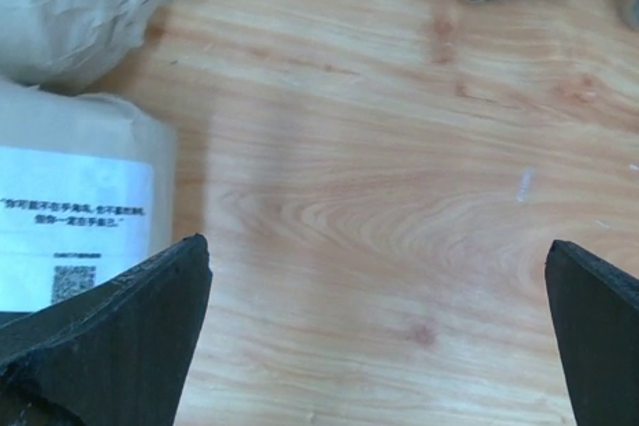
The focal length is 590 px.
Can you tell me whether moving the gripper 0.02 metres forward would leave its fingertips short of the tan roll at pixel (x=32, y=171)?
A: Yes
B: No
A
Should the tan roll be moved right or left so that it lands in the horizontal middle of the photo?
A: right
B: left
A
